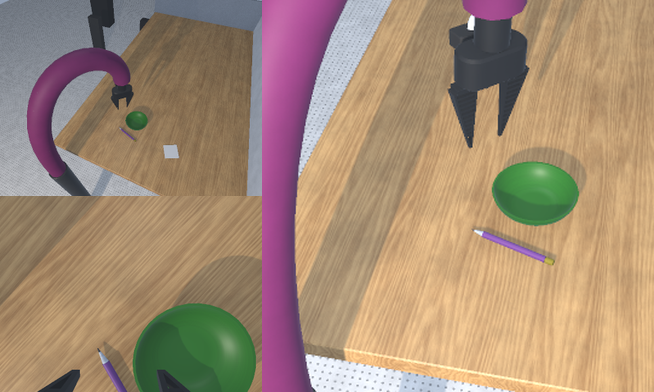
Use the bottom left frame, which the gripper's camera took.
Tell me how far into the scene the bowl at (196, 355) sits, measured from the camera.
10.3 inches.

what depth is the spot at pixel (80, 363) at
10.7 inches.

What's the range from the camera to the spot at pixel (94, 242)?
10.4 inches.

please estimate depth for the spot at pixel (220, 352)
10.1 inches.

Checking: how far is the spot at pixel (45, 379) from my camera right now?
10.8 inches.

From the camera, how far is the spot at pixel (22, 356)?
10.7 inches.

